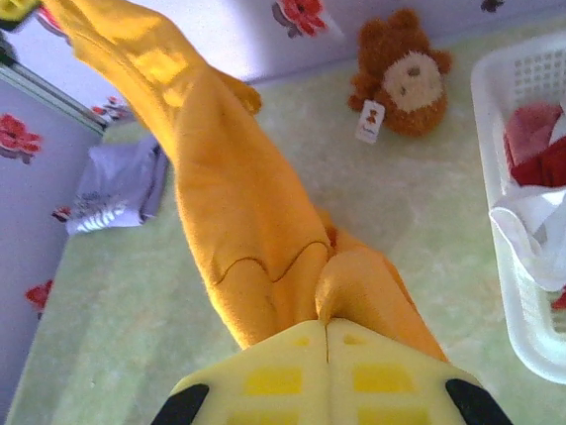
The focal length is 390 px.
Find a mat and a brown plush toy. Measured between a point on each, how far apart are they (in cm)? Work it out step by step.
Mat: pixel (119, 296), depth ≈ 66.5 cm
Brown plush toy: pixel (406, 78), depth ≈ 49.7 cm
Difference in the image plane ≈ 56.6 cm
Depth difference = 66.5 − 49.7 = 16.8 cm
Total distance = √(difference in the image plane² + depth difference²) = √(56.6² + 16.8²) = 59.0 cm
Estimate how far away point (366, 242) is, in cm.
52.7
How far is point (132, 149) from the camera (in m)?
0.789
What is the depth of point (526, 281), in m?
0.374
